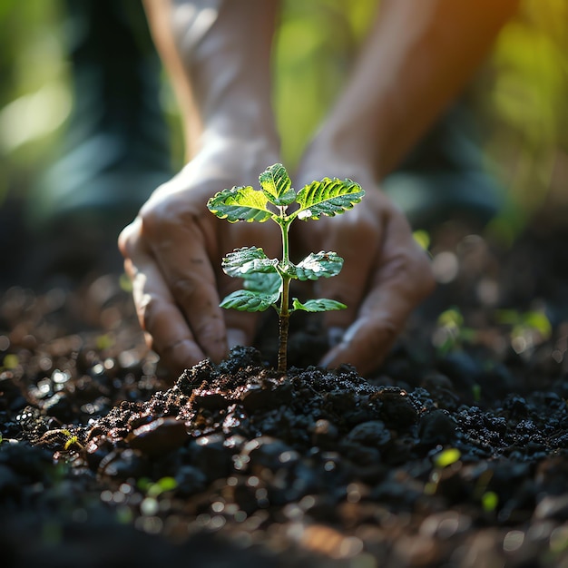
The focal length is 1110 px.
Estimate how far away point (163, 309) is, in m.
0.828
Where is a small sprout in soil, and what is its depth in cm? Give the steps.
Location: (281, 270)
Edge pixels: (278, 368), (285, 169)
Apparent size = sqrt((285 - 278)^2 + (368 - 169)^2) = 199 px
True size ≈ 13.2 cm
Distance from the camera = focal length * true size / apparent size = 1110 * 13.2 / 199 = 73.6 cm
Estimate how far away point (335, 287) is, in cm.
89.6
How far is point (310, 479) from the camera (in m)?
0.639
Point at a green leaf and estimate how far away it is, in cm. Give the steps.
Location: (328, 198)
Edge pixels: (293, 213), (361, 189)
Apparent size = sqrt((361 - 293)^2 + (213 - 189)^2) = 72 px
True size ≈ 4.8 cm
Distance from the camera = focal length * true size / apparent size = 1110 * 4.8 / 72 = 74.0 cm
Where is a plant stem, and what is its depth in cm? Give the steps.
Location: (283, 298)
Edge pixels: (283, 210), (283, 371)
Apparent size = 371 - 210 = 161 px
True size ≈ 11.1 cm
Distance from the camera = focal length * true size / apparent size = 1110 * 11.1 / 161 = 76.5 cm
